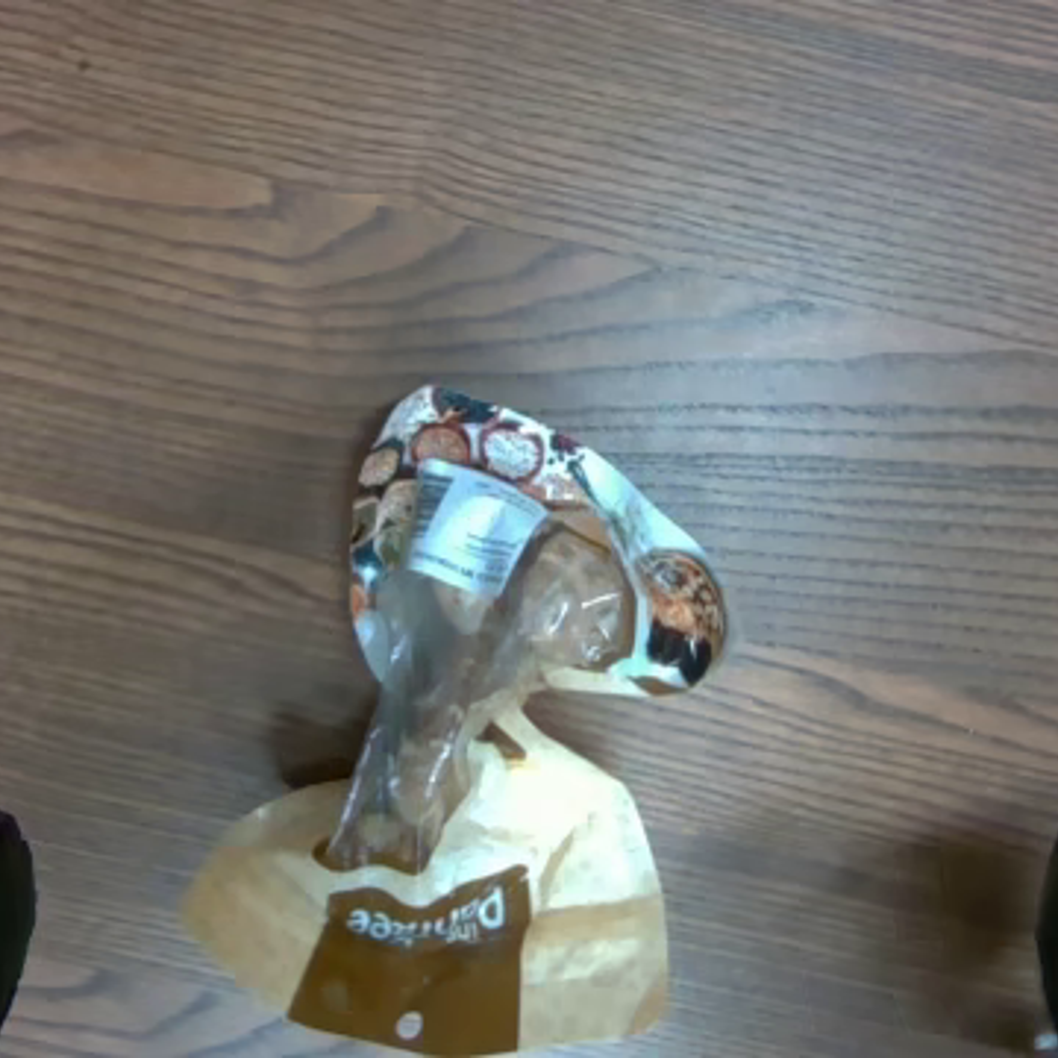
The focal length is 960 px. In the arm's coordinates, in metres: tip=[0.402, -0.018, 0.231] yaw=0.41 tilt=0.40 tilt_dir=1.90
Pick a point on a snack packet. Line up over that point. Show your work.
Snack packet: pixel (421, 900)
Spot straight below the gripper: (497, 609)
Error right in the picture ≈ -0.022 m
Error up in the picture ≈ -0.089 m
Picture right, in the arm's axes = (cos(yaw), sin(yaw)) = (cos(0.41), sin(0.41)) = (0.917, 0.399)
Picture up, in the arm's axes = (-sin(yaw), cos(yaw)) = (-0.399, 0.917)
Move = error right × picture right + error up × picture up = -0.022 × (0.917, 0.399) + (-0.089) × (-0.399, 0.917) = (0.015, -0.090) m
New position = tip + move = (0.402, -0.018) + (0.015, -0.090) = (0.417, -0.108) m
Length of the move = √(0.015² + (-0.090)²) = 0.091 m
Lined up before the move (within 0.02 m)? 0.091 ≥ 0.02, so no
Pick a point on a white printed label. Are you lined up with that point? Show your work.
White printed label: pixel (474, 524)
Spot straight below the gripper: (497, 609)
Error right in the picture ≈ -0.007 m
Error up in the picture ≈ 0.025 m
Picture right, in the arm's axes = (cos(yaw), sin(yaw)) = (cos(0.41), sin(0.41)) = (0.917, 0.399)
Picture up, in the arm's axes = (-sin(yaw), cos(yaw)) = (-0.399, 0.917)
Move = error right × picture right + error up × picture up = -0.007 × (0.917, 0.399) + 0.025 × (-0.399, 0.917) = (-0.016, 0.020) m
New position = tip + move = (0.402, -0.018) + (-0.016, 0.020) = (0.386, 0.002) m
Length of the move = √((-0.016)² + 0.020²) = 0.026 m
Lined up (within 0.02 m)? 0.026 ≥ 0.02, so no
